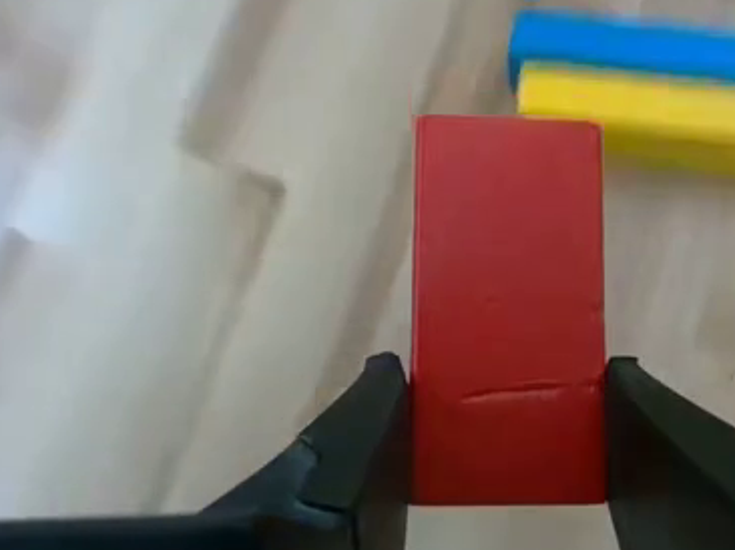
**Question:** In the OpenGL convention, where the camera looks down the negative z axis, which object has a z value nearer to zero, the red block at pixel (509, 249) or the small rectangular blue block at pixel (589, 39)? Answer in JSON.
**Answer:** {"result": "the red block"}

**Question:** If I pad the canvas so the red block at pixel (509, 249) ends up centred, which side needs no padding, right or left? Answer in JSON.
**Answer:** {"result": "left"}

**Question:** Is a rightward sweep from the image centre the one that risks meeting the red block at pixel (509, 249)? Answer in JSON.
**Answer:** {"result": "yes"}

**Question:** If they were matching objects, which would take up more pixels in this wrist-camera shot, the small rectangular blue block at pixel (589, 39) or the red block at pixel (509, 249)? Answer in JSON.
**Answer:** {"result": "the red block"}

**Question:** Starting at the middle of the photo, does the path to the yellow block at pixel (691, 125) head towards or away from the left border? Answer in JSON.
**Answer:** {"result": "away from"}

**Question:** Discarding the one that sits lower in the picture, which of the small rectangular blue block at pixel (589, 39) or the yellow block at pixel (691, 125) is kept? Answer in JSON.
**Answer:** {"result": "the small rectangular blue block"}

